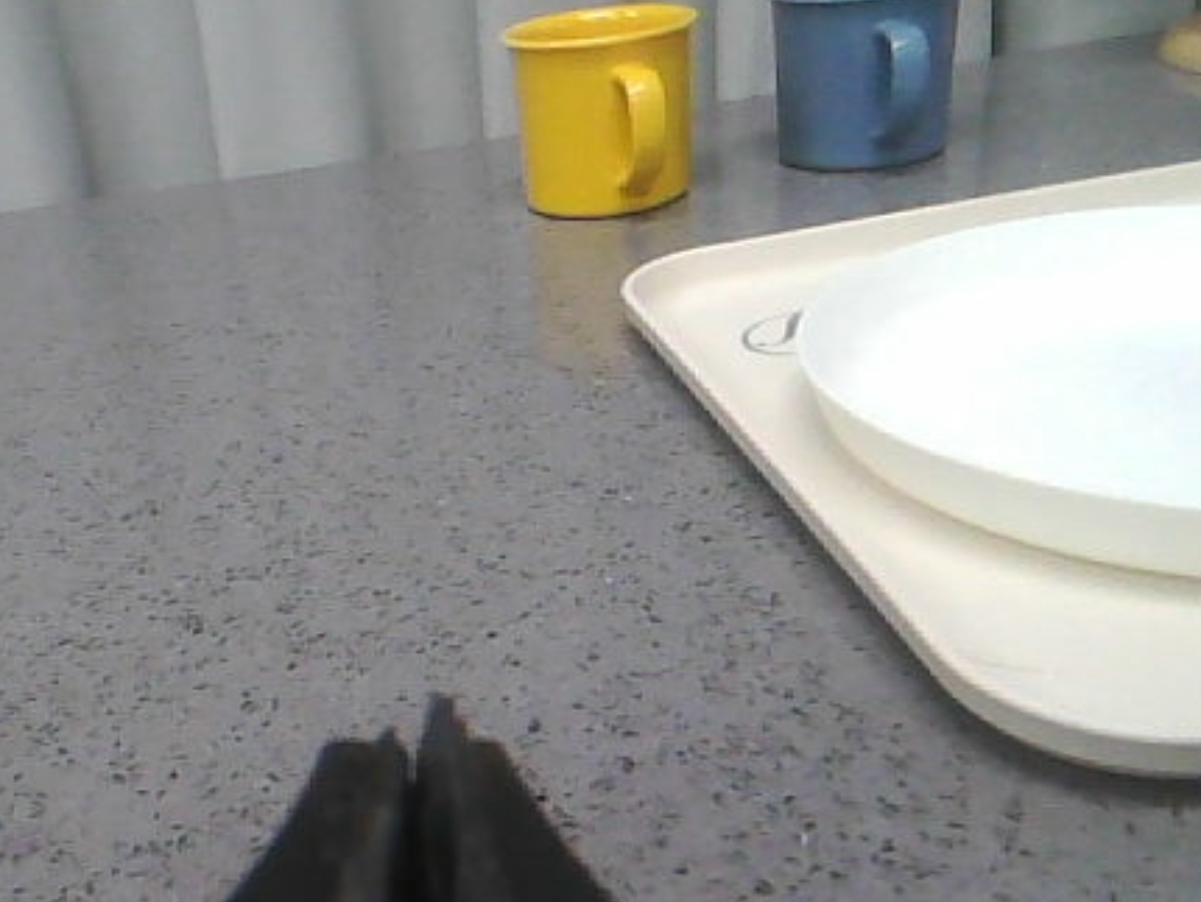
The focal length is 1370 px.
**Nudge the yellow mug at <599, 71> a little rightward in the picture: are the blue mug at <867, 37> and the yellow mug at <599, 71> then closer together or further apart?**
closer together

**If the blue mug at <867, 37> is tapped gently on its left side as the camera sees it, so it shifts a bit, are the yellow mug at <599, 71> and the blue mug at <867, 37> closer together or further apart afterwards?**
further apart

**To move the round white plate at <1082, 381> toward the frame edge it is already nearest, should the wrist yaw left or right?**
left

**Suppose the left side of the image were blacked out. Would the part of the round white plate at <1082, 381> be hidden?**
no

